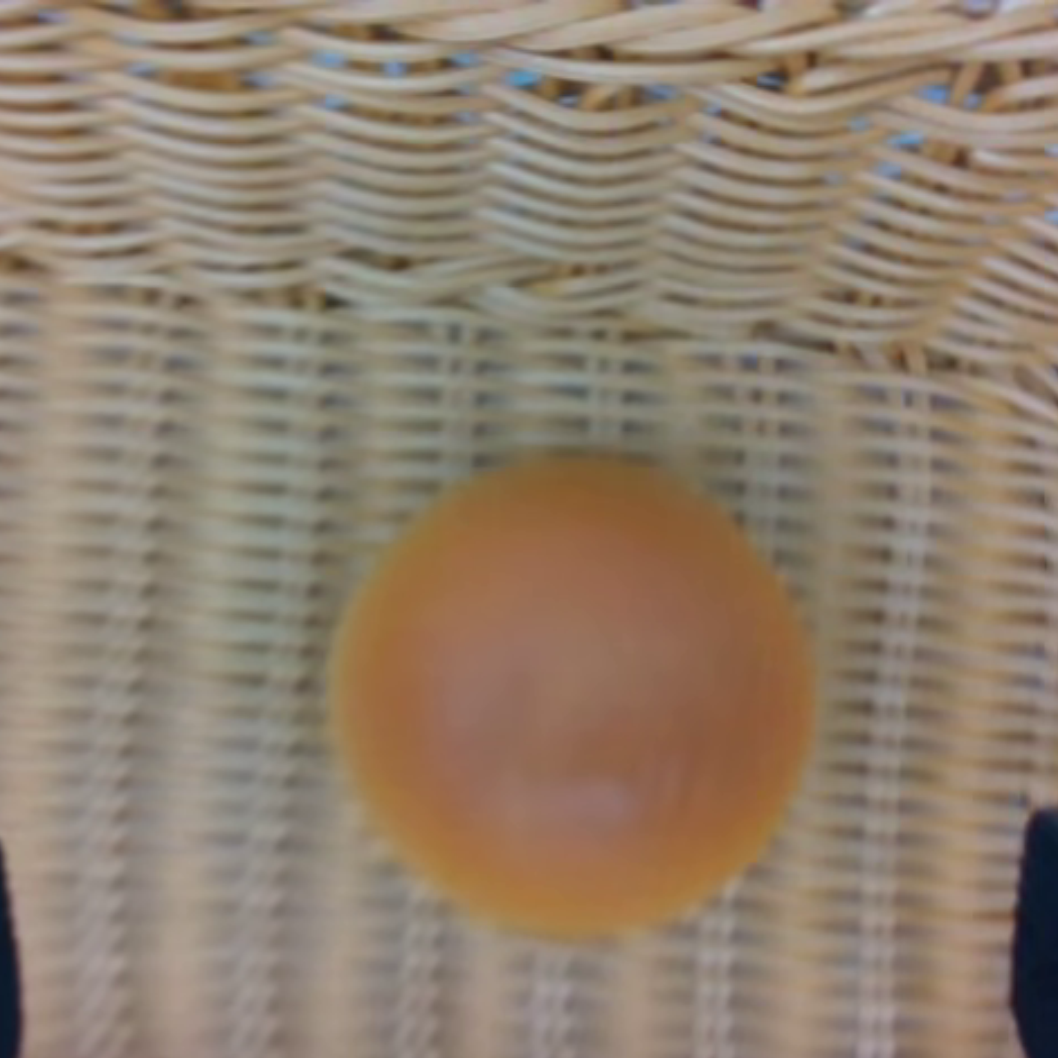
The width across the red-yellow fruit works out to 6.7 cm.
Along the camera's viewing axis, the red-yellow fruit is 17.3 cm out.
